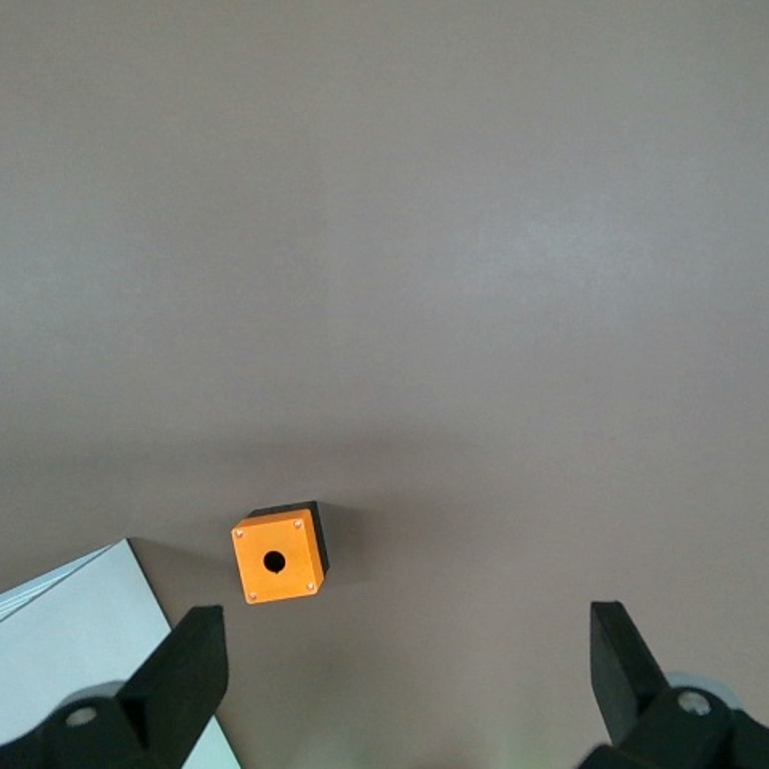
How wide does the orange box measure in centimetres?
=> About 8.4 cm
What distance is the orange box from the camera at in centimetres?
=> About 59.5 cm
